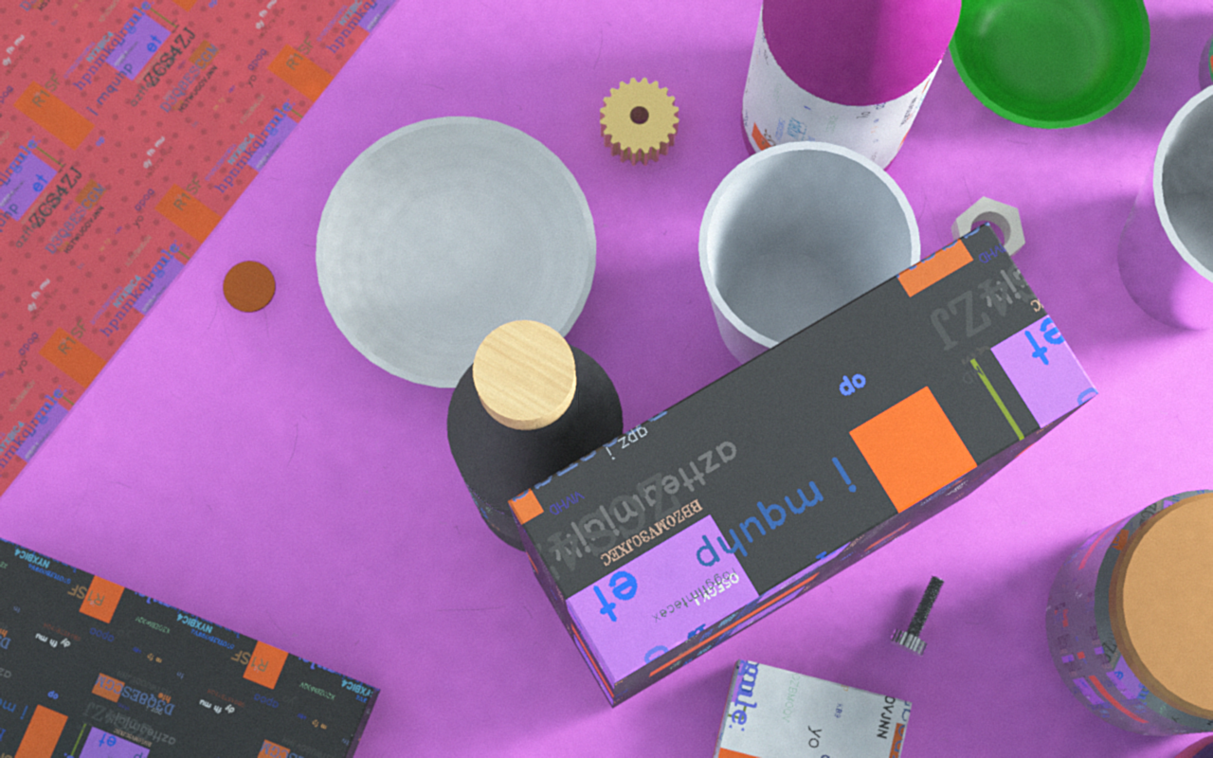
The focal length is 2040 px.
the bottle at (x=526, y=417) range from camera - 59.9 centimeters
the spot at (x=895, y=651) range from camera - 81.5 centimeters
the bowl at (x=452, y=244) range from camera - 84.3 centimeters
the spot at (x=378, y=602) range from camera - 81.9 centimeters
